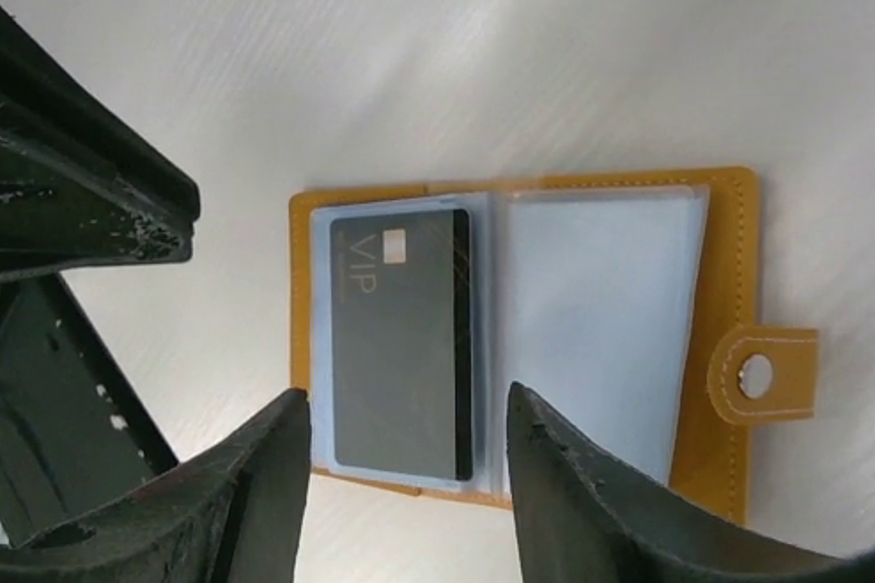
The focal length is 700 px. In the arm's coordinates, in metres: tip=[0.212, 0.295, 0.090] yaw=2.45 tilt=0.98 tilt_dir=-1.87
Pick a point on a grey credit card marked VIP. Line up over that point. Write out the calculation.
Grey credit card marked VIP: pixel (401, 266)
Going straight down, the gripper lands at: (524, 377)
Gap right in the picture ≈ -0.044 m
Gap up in the picture ≈ 0.034 m
Picture right, in the arm's axes = (cos(yaw), sin(yaw)) = (cos(2.45), sin(2.45)) = (-0.770, 0.638)
Picture up, in the arm's axes = (-sin(yaw), cos(yaw)) = (-0.638, -0.770)
Move = gap right × picture right + gap up × picture up = -0.044 × (-0.770, 0.638) + 0.034 × (-0.638, -0.770) = (0.012, -0.054) m
New position = tip + move = (0.212, 0.295) + (0.012, -0.054) = (0.224, 0.241) m
Distance to move = √(0.012² + (-0.054)²) = 0.055 m
Lined up before the move (within 0.02 m)? 0.055 ≥ 0.02, so no
